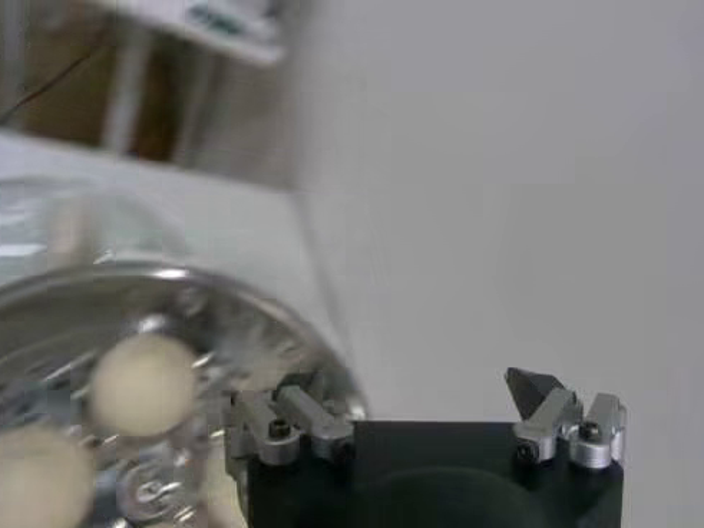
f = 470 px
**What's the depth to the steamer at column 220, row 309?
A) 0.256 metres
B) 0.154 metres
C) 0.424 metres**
C

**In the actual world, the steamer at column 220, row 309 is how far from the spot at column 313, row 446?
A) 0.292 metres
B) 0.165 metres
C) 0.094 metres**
A

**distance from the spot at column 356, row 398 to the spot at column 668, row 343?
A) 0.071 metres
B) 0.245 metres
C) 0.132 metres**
B

